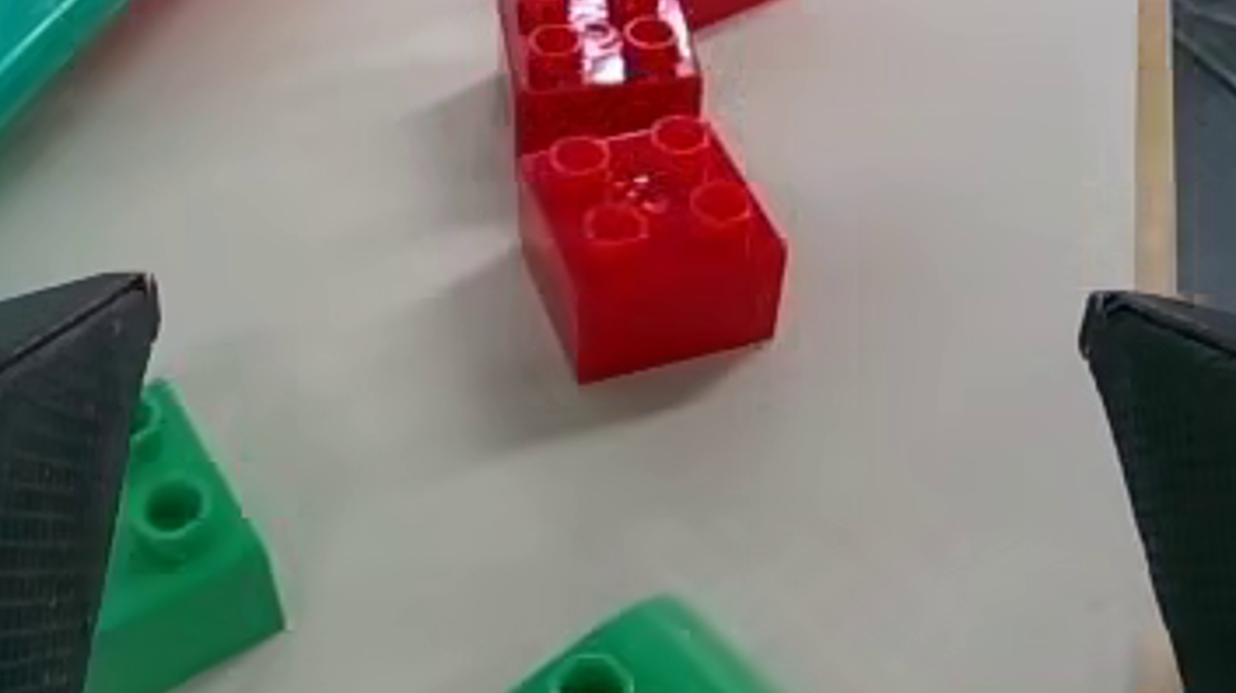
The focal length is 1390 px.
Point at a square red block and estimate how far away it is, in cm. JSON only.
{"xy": [596, 47], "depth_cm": 23.2}
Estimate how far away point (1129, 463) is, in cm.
9.9
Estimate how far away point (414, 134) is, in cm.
23.7
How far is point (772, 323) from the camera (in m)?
0.198
